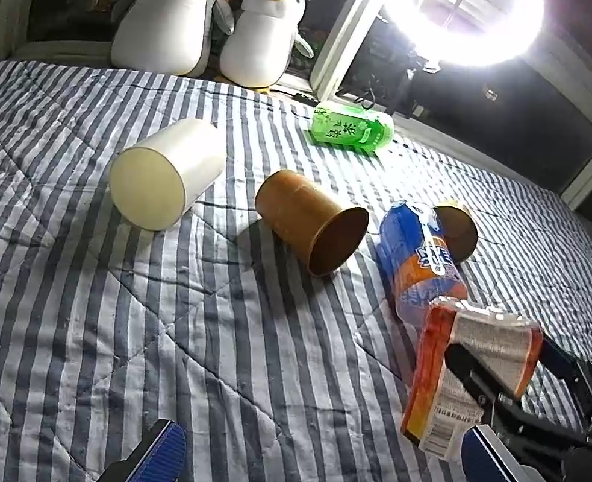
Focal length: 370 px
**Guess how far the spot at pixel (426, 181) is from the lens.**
The distance between the lens and the spot at pixel (426, 181) is 0.584 m.

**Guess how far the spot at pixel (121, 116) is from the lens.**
The distance between the lens and the spot at pixel (121, 116) is 0.420 m.

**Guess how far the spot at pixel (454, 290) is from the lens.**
The distance between the lens and the spot at pixel (454, 290) is 0.291 m.

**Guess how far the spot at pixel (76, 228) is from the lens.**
The distance between the lens and the spot at pixel (76, 228) is 0.267 m.

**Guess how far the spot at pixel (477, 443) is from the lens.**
The distance between the lens and the spot at pixel (477, 443) is 0.087 m.

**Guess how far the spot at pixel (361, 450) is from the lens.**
The distance between the lens and the spot at pixel (361, 450) is 0.213 m.

